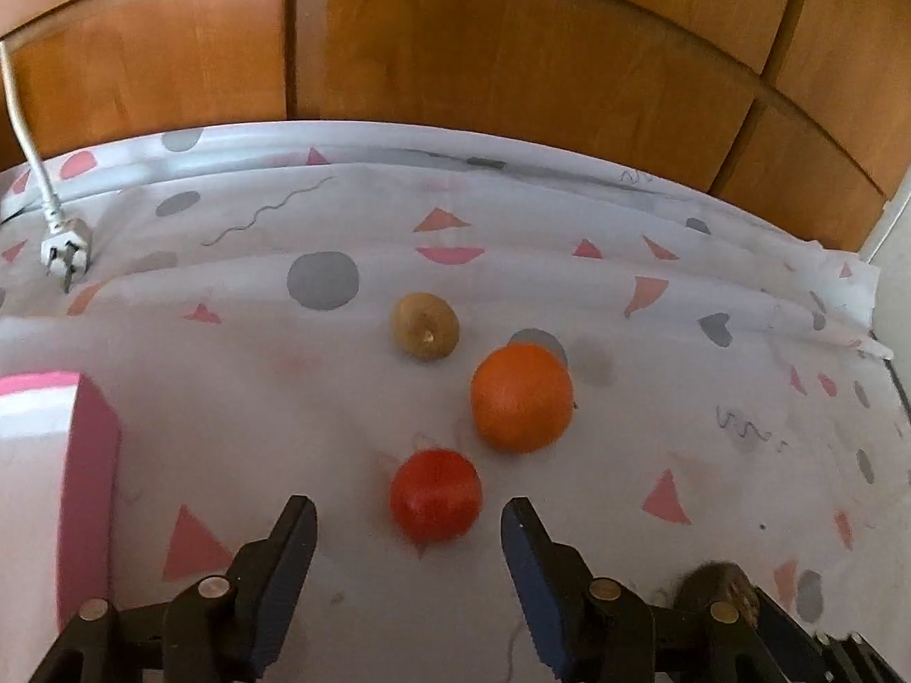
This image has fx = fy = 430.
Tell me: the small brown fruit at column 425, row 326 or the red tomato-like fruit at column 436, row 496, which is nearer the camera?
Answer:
the red tomato-like fruit
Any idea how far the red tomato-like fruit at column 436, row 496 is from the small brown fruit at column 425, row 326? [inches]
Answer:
approx. 2.7in
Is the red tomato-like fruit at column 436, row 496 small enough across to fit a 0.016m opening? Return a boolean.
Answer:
false
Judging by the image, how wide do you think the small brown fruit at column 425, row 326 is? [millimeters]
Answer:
approx. 27mm
